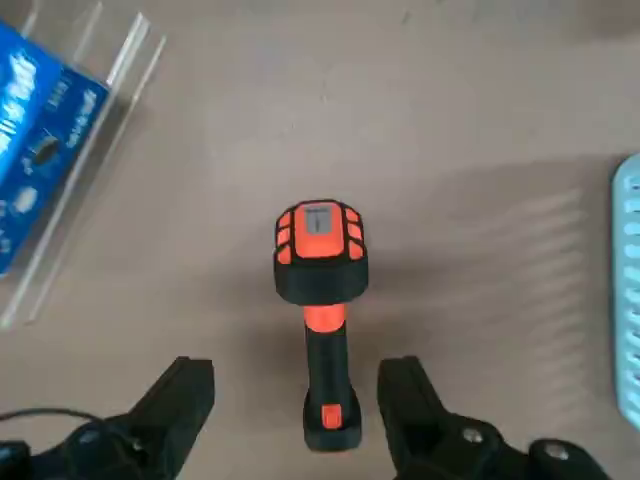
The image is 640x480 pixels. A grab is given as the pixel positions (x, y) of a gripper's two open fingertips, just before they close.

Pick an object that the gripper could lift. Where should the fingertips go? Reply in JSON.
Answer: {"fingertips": [[291, 329], [359, 327]]}

